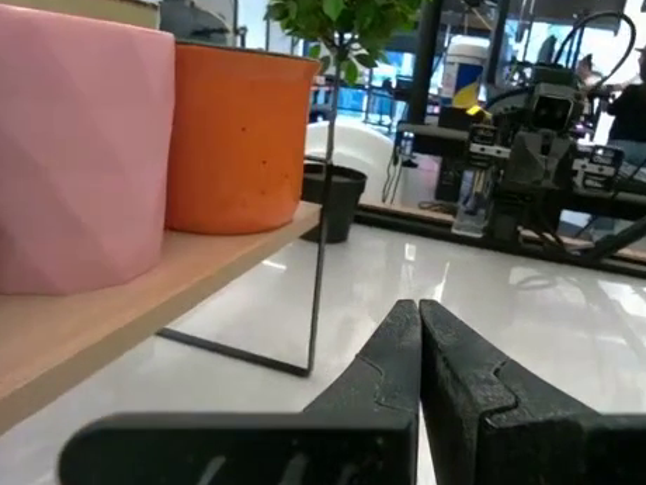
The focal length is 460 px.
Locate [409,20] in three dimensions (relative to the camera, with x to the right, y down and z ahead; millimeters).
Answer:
(122, -311, 628)

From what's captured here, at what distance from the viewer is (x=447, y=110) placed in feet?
3.789

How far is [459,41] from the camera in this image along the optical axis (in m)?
1.248

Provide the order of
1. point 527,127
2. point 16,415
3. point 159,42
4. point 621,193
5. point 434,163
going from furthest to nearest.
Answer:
1. point 434,163
2. point 621,193
3. point 527,127
4. point 159,42
5. point 16,415

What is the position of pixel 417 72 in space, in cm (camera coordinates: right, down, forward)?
(25.0, -44.6, 117.3)

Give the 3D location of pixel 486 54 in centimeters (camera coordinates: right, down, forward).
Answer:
(45.5, -52.3, 121.8)

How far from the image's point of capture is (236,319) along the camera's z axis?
449mm

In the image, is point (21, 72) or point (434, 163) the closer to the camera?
point (21, 72)

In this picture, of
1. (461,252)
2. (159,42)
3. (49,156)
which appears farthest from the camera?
(461,252)

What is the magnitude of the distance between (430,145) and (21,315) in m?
1.075

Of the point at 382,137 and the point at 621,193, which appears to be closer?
the point at 621,193

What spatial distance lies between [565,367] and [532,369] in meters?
0.037

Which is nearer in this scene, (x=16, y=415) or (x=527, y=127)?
(x=16, y=415)

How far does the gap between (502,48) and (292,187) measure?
1.101 m

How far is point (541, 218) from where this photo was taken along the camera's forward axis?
71.8 centimetres

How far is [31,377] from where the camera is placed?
0.141 metres

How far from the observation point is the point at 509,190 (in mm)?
713

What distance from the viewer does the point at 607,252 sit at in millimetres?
703

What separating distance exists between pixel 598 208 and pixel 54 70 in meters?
1.121

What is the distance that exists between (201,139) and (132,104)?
0.187ft

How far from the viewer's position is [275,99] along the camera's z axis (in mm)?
245

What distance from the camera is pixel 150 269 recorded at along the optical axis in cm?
21.5
